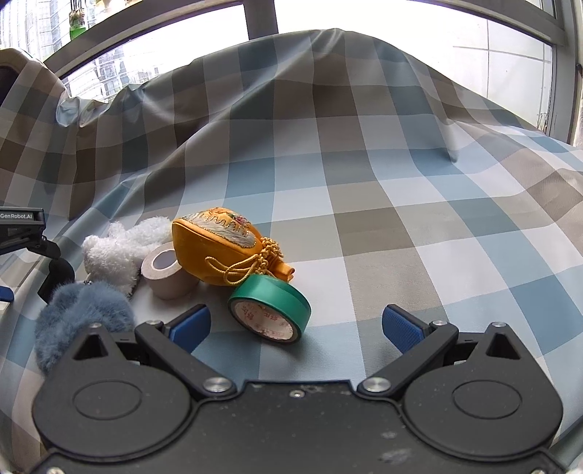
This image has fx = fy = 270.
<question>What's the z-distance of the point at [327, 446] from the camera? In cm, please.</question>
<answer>4.2 cm</answer>
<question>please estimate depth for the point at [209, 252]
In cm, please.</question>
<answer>15.3 cm</answer>
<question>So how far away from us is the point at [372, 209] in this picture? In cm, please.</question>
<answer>26.2 cm</answer>
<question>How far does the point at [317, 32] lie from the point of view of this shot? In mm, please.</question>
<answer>366 mm</answer>
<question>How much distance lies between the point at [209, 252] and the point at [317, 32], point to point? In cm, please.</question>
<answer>43.1 cm</answer>
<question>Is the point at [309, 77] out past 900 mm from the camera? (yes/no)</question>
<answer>no</answer>
